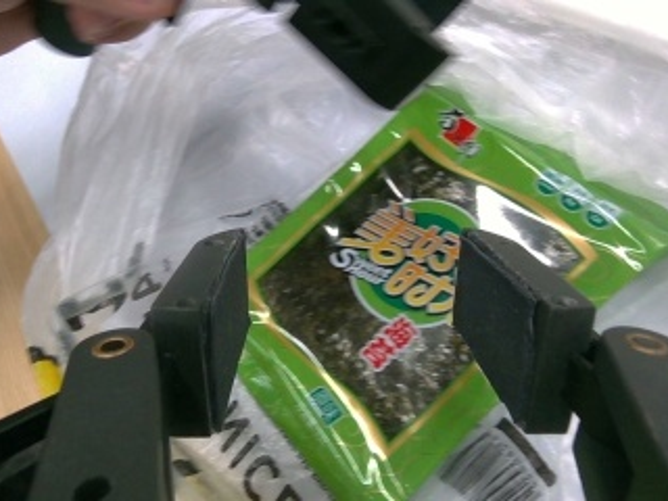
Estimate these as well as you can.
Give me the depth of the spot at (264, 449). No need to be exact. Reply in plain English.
The z-distance from the camera to the spot at (264, 449) is 167 mm.
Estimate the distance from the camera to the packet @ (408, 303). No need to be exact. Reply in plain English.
The packet @ (408, 303) lies at roughly 162 mm from the camera.
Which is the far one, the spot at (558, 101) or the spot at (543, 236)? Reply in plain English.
Of the two, the spot at (558, 101) and the spot at (543, 236), the farther is the spot at (558, 101).
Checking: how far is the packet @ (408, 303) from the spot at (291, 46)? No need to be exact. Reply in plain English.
Measured in 3D, the distance from the packet @ (408, 303) to the spot at (291, 46) is 177 mm.
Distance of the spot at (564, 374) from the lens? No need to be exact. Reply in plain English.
The camera is separated from the spot at (564, 374) by 67 mm.
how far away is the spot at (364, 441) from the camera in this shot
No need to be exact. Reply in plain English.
Along the camera's viewing axis, the spot at (364, 441) is 145 mm out.
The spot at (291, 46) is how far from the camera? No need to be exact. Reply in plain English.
The spot at (291, 46) lies at roughly 262 mm from the camera.
